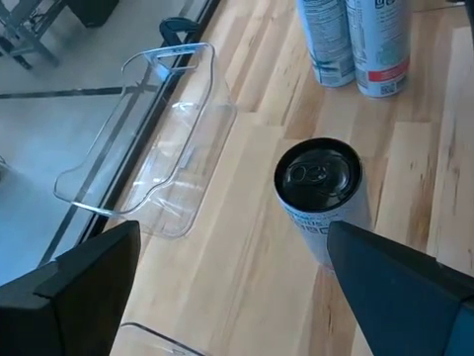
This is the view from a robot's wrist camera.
Q: How far above or below the gripper's pointing line does the soda can at pixel [320, 23] sit in the in-hand camera?
A: up: 9.8 cm
Q: Please report the distance between the lens and the soda can at pixel [320, 23].
A: 34.8 cm
Q: Should the end effector go left or right so it's aligned with the soda can at pixel [320, 23]?
A: right
